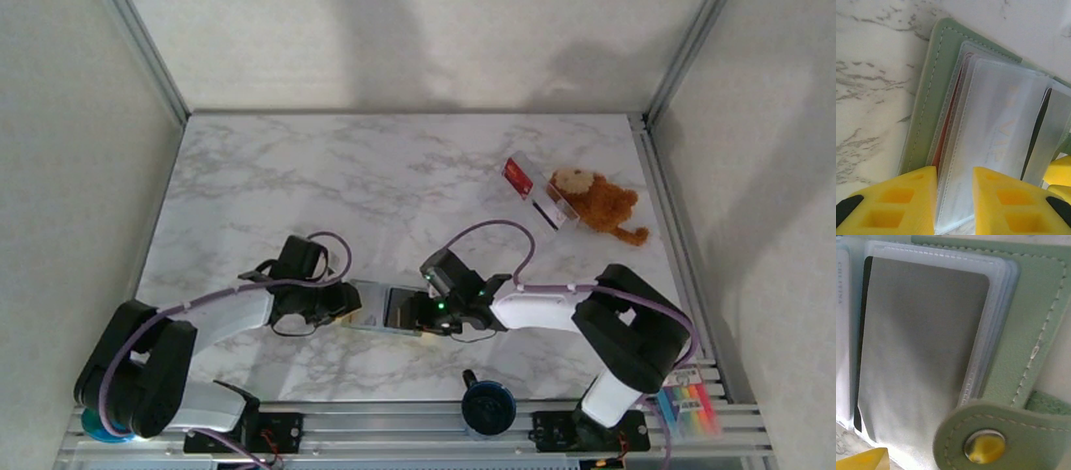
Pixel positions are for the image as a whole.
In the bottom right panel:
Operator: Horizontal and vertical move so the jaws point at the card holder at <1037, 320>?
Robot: Move 0.034 m right and 0.058 m up to align with the card holder at <1037, 320>.
